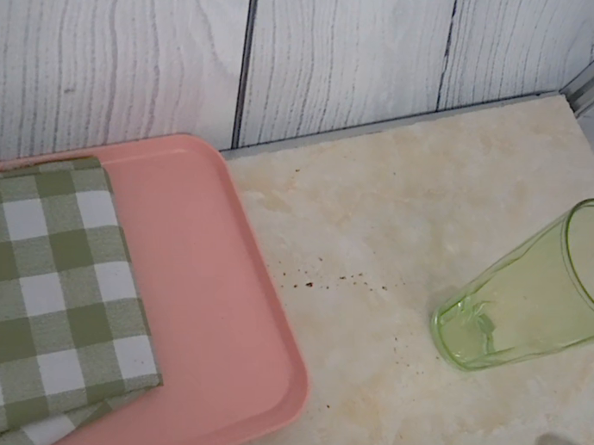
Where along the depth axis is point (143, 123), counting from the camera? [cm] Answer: 40.8
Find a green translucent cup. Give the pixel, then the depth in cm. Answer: (546, 292), 39.6 centimeters
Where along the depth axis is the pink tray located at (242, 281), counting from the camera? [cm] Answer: 42.7
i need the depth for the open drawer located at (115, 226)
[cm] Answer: not in frame
